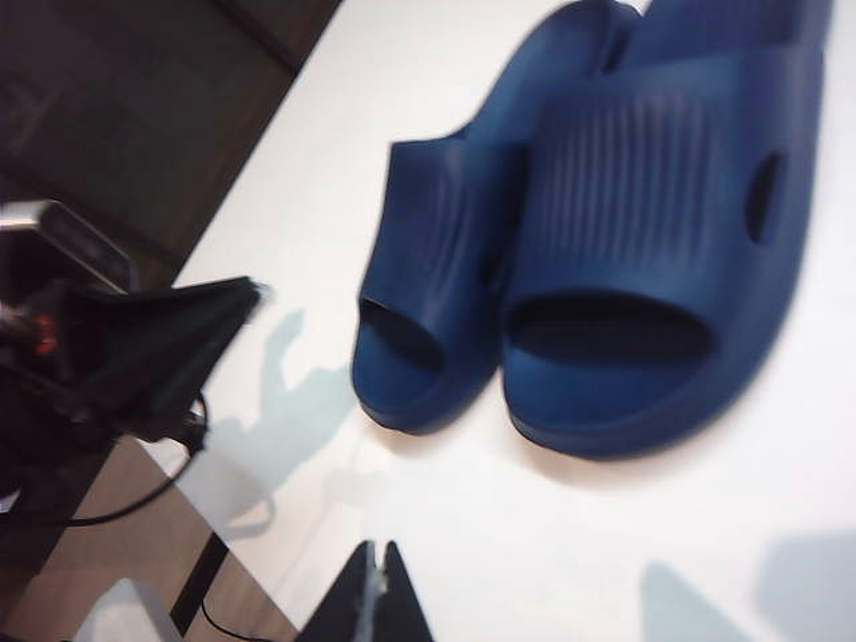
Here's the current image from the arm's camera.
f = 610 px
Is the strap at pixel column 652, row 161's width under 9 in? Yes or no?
Yes.
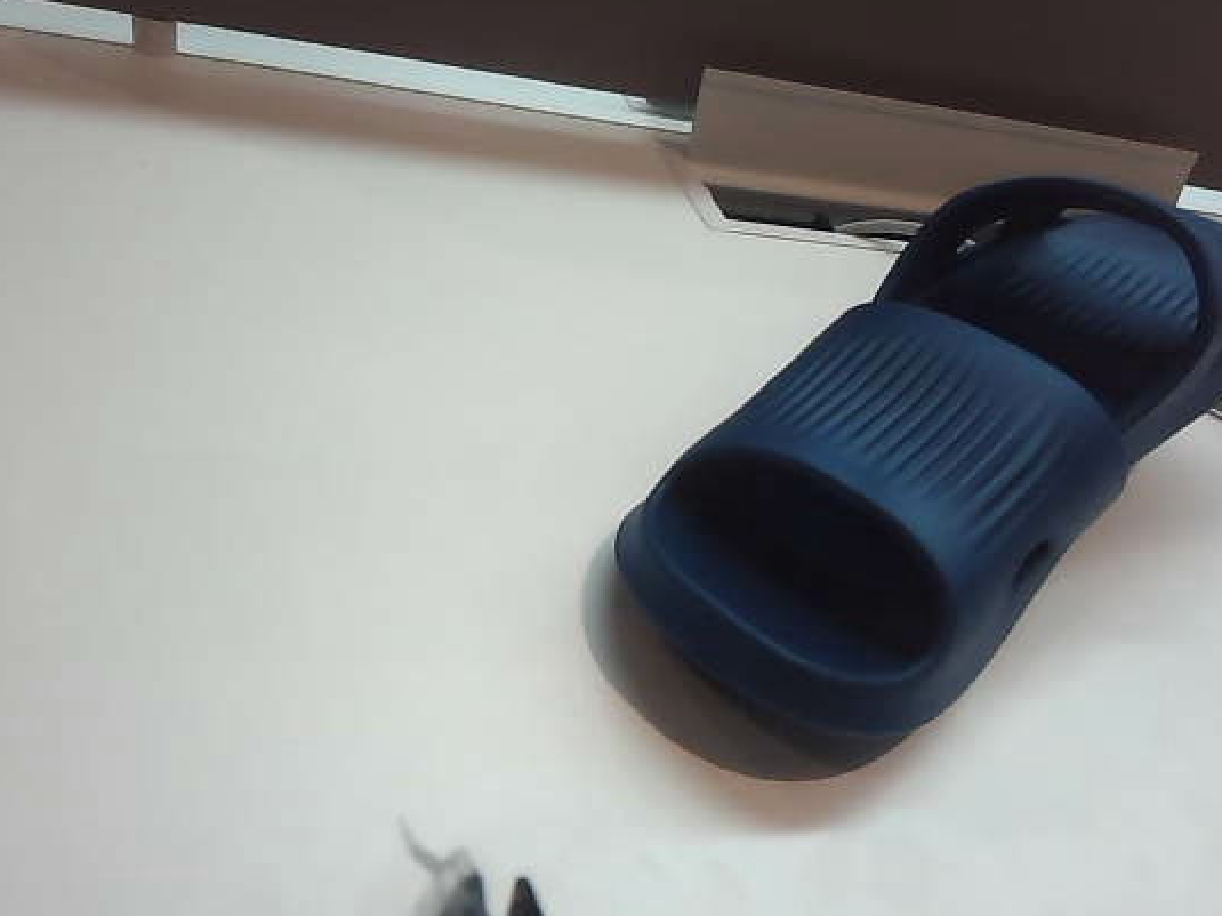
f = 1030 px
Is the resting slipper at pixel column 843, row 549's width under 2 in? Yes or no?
No.
